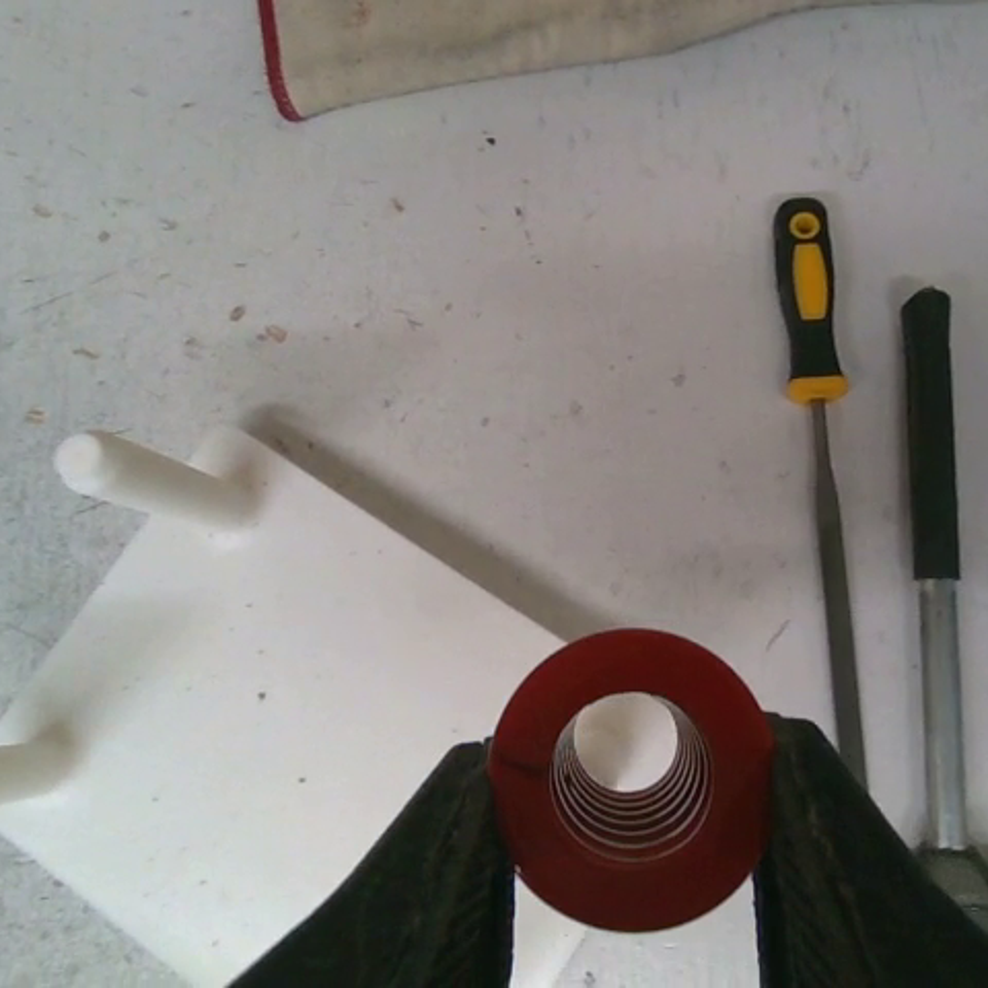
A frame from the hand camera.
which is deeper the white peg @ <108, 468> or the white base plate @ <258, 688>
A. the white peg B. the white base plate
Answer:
B
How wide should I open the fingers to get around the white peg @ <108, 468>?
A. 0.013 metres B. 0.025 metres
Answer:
A
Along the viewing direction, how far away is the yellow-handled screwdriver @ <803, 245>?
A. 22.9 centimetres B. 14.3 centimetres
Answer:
A
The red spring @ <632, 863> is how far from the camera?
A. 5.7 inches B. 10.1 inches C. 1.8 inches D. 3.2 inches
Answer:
D
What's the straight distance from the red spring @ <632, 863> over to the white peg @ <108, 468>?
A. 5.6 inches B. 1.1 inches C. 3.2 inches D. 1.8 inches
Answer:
A
